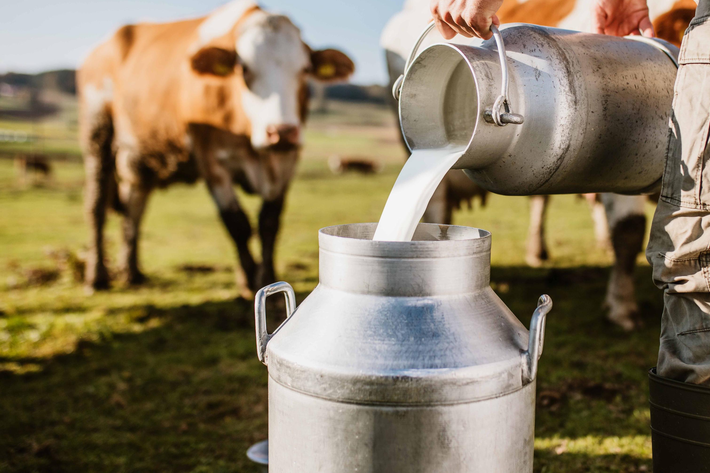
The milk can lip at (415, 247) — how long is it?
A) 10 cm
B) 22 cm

B)

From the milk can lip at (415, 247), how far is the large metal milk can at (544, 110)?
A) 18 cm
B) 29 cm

B)

